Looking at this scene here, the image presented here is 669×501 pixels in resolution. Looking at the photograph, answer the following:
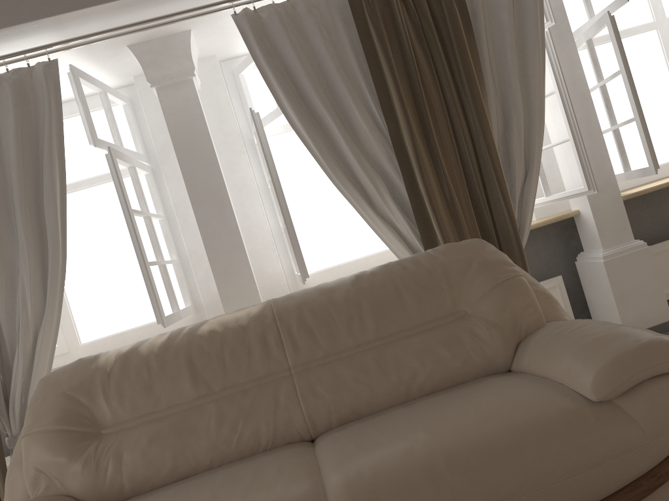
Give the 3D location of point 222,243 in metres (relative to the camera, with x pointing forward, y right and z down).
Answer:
(3.05, -0.59, -0.03)

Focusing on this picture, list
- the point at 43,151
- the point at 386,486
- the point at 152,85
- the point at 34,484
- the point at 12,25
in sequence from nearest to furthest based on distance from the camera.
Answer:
1. the point at 386,486
2. the point at 34,484
3. the point at 12,25
4. the point at 43,151
5. the point at 152,85

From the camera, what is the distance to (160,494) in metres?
1.70

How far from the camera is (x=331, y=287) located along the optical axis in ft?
7.01

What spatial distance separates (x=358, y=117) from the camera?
2.77 m

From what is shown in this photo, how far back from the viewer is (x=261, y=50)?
107 inches

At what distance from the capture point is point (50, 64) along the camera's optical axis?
8.62 feet

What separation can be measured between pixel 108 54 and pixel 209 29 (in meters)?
0.53

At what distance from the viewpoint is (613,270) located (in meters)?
3.24

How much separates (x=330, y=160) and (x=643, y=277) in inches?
75.5

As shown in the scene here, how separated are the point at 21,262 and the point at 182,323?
1.09 m

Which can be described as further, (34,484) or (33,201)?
(33,201)

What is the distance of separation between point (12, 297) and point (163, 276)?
29.2 inches

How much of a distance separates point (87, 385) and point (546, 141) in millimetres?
2976

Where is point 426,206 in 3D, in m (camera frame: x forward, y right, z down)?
(2.74, 0.43, -0.21)

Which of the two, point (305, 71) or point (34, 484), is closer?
point (34, 484)

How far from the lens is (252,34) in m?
2.71

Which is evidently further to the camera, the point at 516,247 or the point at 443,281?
the point at 516,247

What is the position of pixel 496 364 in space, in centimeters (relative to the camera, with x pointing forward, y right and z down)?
(194, 54, 38)

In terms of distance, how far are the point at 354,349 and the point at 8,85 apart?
1964mm

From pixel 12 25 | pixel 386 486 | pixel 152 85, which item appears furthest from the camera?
pixel 152 85

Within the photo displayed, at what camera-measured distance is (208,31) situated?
308 cm

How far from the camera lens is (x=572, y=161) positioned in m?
3.32
